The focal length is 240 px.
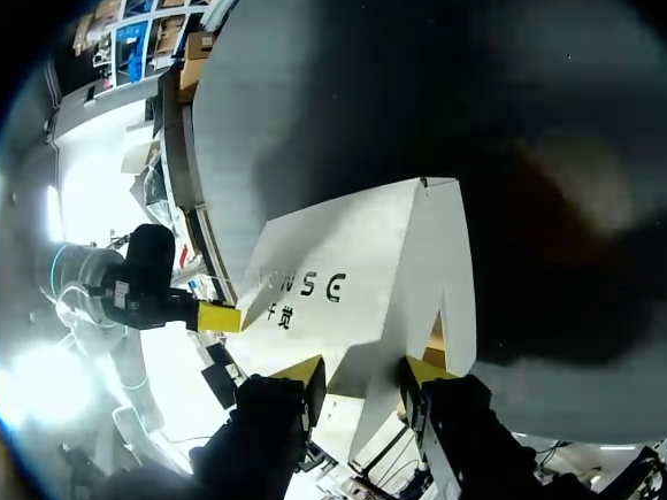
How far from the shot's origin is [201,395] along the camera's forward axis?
2539 millimetres

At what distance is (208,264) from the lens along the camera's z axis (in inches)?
48.84

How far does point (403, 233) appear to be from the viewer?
106 millimetres

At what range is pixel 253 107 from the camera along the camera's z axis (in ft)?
0.951

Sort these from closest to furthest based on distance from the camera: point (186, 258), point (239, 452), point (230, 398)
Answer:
point (239, 452)
point (186, 258)
point (230, 398)

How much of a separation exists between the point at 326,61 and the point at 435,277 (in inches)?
8.12

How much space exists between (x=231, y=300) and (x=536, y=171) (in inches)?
56.33

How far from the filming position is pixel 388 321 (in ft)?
0.335

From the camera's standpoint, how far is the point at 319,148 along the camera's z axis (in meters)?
0.218

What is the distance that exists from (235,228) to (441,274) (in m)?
0.466

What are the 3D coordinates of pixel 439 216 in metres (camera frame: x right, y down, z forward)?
(0.053, -0.017, 0.112)

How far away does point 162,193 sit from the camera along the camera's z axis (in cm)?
223.7

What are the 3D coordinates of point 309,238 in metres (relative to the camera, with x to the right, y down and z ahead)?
(-0.017, -0.008, 0.174)

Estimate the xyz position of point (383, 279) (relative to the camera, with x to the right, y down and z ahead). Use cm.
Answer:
(2.3, 1.4, 10.8)

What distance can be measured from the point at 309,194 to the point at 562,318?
0.250m

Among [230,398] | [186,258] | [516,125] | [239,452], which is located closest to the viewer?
[239,452]

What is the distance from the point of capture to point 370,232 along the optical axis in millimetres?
124

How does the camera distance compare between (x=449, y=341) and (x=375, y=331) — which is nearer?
(x=375, y=331)

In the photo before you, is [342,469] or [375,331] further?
[342,469]

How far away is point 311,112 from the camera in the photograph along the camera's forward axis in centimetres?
21.0

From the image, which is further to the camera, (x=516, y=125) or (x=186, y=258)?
(x=186, y=258)

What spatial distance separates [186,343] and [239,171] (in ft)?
10.469

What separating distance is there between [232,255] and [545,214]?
2.009 feet
